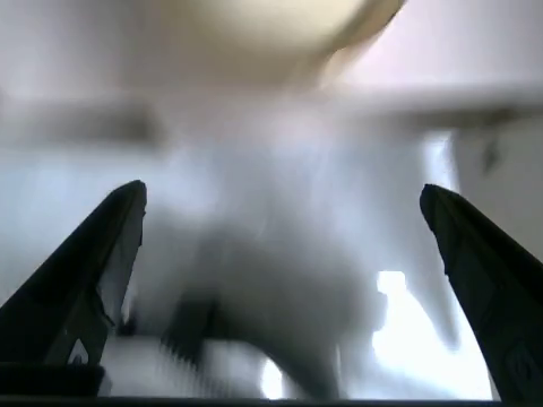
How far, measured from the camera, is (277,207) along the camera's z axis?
645 millimetres

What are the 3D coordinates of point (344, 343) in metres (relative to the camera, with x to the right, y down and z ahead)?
(0.131, 0.251, 0.668)

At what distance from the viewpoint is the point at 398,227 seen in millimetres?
634

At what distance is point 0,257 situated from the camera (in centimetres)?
70.0

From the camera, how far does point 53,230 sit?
68.2 cm

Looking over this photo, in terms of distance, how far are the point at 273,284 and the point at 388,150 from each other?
305mm

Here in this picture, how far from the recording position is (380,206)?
2.072 ft

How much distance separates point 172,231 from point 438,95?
54.1 cm

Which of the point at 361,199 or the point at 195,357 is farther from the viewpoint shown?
the point at 361,199

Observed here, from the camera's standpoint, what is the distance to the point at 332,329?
0.669 metres

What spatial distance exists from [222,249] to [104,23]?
47.6 cm

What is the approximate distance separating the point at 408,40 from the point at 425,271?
1.684 feet

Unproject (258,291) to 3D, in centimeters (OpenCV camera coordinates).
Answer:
(-2.3, 15.9, 67.0)

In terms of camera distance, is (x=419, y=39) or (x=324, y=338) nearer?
(x=419, y=39)

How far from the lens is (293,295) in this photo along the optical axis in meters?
0.666

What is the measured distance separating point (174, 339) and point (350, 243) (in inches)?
13.03

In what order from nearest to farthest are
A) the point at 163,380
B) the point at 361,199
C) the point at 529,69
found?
the point at 529,69 < the point at 163,380 < the point at 361,199

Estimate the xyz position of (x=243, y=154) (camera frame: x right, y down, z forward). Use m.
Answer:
(-0.048, -0.086, 0.638)

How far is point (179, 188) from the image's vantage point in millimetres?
652

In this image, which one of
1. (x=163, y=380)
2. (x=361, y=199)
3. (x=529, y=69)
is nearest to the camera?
(x=529, y=69)

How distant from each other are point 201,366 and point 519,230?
0.374 m

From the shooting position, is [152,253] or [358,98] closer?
[358,98]

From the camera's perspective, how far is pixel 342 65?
21.8 cm
